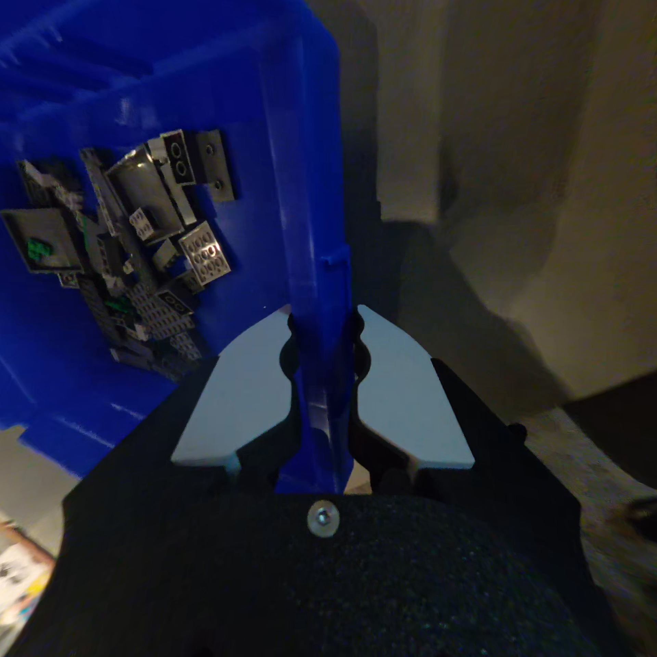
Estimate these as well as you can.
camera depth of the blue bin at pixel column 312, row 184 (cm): 9
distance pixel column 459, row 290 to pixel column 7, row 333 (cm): 35
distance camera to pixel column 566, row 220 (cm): 12
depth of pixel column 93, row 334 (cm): 28
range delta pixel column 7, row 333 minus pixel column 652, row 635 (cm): -90
